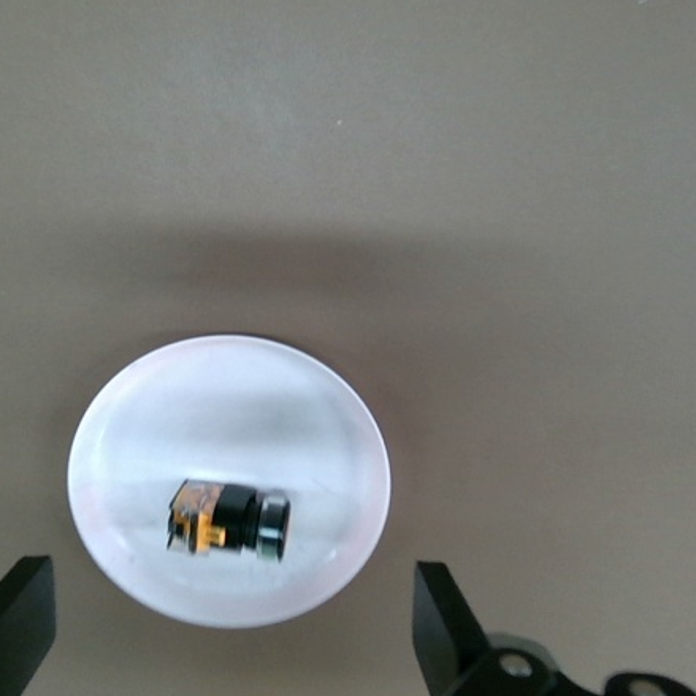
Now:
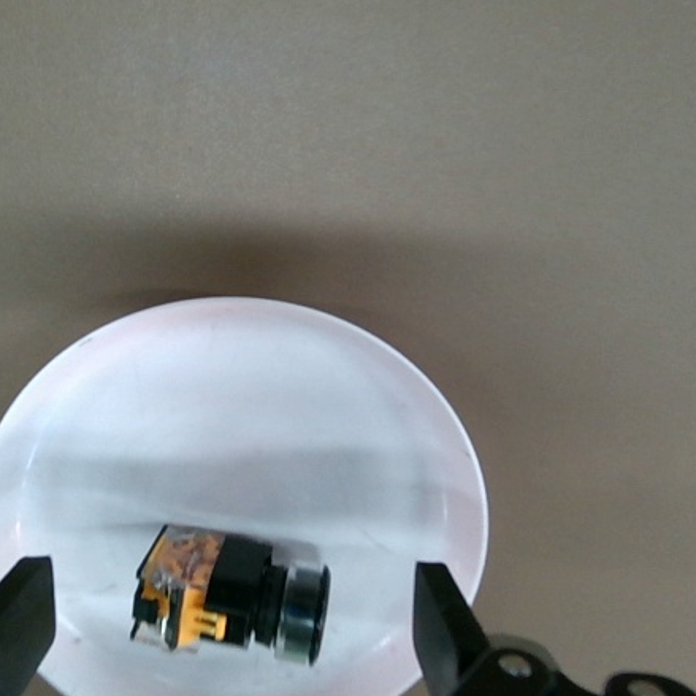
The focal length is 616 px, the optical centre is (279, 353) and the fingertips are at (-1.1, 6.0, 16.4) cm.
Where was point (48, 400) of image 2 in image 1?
[109, 402]
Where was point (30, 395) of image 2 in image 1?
[100, 400]
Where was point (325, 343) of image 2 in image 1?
[284, 361]
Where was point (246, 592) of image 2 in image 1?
[237, 515]
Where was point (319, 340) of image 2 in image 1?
[280, 360]
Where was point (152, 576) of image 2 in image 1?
[179, 507]
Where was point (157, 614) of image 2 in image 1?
[183, 531]
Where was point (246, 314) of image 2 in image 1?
[232, 345]
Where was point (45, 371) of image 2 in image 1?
[107, 386]
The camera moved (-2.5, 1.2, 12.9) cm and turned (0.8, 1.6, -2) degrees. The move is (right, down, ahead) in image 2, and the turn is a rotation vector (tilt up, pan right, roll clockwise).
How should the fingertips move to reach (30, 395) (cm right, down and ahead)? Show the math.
Same point in image 1: (100, 400)
Lens distortion: small
Without the rotation = (100, 400) rotated by (-0.8, -1.6, 2) degrees = (79, 402)
Shift in x = 79 - 30 = 49 px
Pixels from centre = 79 - 279 = -200 px
Depth = (focal length * move right - pixels from centre * move ahead) / shift = (616 * (-2.5) - (-200) * 12.9) / 49 = (-1540 - (-2580)) / 49 = 1040 / 49 = 21.2 cm
Right of the camera = (x - centre x) * depth / focal length = (30 - 279) * 21.2 / 616 = -8.6 cm
Down from the camera = (y - centre y) * depth / focal length = (395 - 353) * 21.2 / 616 = 1.4 cm
From the fingertips = (right, down, depth) - fingertips = (-8.6, 1.4, 21.2) - (-1.1, 6.0, 16.4) = (-7.5, -4.6, 4.8) cm
Between the fingers? no
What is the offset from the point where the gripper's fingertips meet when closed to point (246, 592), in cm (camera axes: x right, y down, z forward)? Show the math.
Same point in image 1: (237, 515)
Lens distortion: small
Without the rotation = (237, 515) rotated by (-0.8, -1.6, 2) degrees = (214, 523)
Shift in y = 523 - 592 = -69 px
Pixels from centre = 523 - 353 = 170 px
Depth = (focal length * move down - pixels from centre * move ahead) / shift = (616 * 1.2 - 170 * 12.9) / (-69) = (739.2 - 2193) / (-69) = -1453.8 / (-69) = 21.1 cm
Right of the camera = (x - centre x) * depth / focal length = (246 - 279) * 21.1 / 616 = -1.1 cm
Down from the camera = (y - centre y) * depth / focal length = (592 - 353) * 21.1 / 616 = 8.2 cm
From the fingertips = (right, down, depth) - fingertips = (-1.1, 8.2, 21.1) - (-1.1, 6.0, 16.4) = (0.0, 2.2, 4.7) cm
Between the fingers? no
